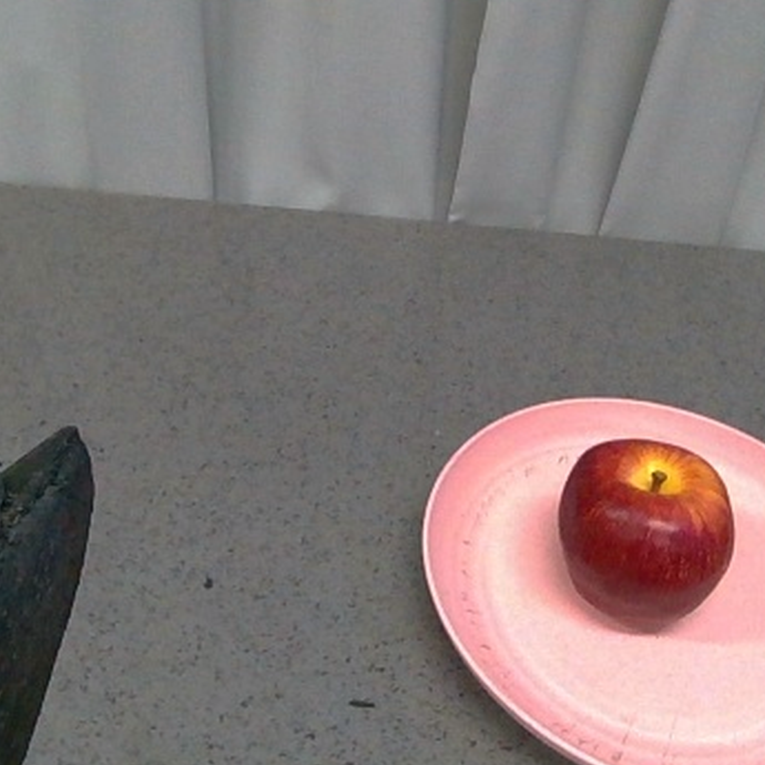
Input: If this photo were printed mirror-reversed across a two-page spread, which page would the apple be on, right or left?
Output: left
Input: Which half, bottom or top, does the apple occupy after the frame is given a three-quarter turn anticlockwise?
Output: bottom
